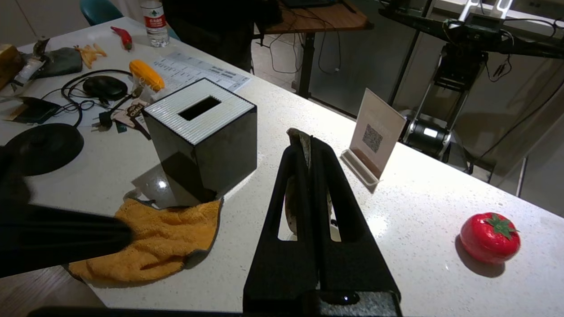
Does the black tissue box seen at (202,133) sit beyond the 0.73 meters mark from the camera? No.
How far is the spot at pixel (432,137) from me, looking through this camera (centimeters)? About 125.5 centimeters.
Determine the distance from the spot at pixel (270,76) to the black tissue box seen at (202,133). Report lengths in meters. About 1.827 meters.
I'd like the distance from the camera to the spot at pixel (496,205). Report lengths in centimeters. About 53.9 centimeters.
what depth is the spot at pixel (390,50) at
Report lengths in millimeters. About 1447 millimeters.
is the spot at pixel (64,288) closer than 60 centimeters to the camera No.
